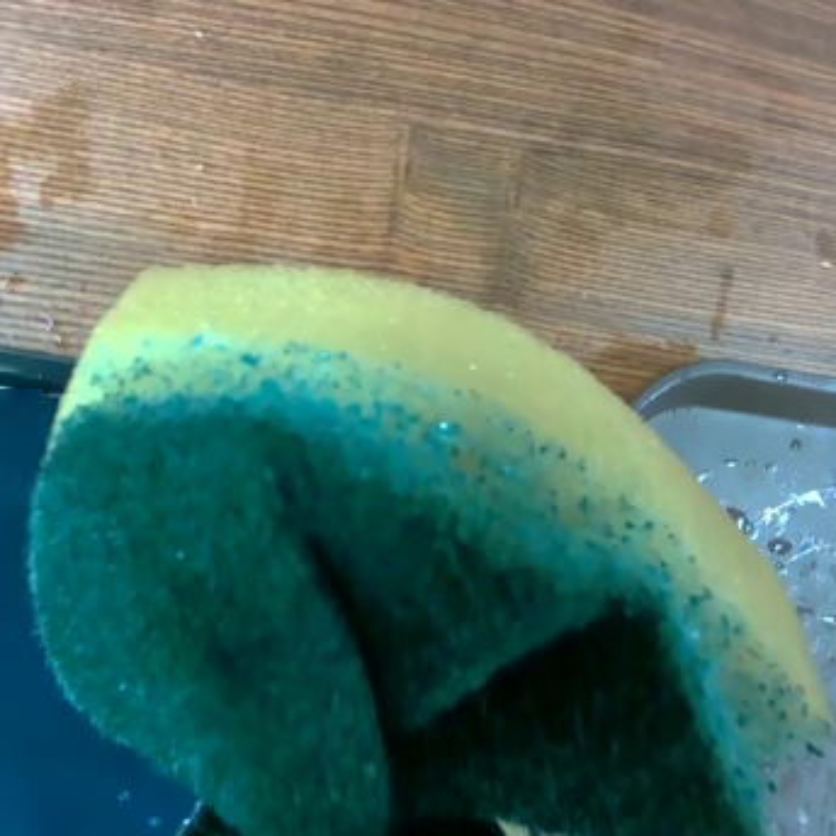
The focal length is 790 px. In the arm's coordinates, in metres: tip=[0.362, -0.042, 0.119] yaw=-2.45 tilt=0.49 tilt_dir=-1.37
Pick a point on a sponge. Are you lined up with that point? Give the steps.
Sponge: at (309, 523)
Where the gripper would land: (234, 545)
Offset right in the image ≈ -0.010 m, after correcting for the viewing angle (in raw pixels, the point is right of the landing spot)
Offset up in the image ≈ 0.028 m
Image right, in the arm's axes = (cos(yaw), sin(yaw)) = (cos(-2.45), sin(-2.45)) = (-0.770, -0.638)
Image up, in the arm's axes = (-sin(yaw), cos(yaw)) = (0.638, -0.770)
Move = offset right * image right + offset up * image up = -0.010 * (-0.770, -0.638) + 0.028 * (0.638, -0.770) = (0.026, -0.015) m
Goal = tip + move = (0.362, -0.042) + (0.026, -0.015) = (0.388, -0.057) m
Distance to move = sqrt(0.026^2 + (-0.015)^2) = 0.030 m
Lined up (within 0.02 m)? 0.030 >= 0.02, so no
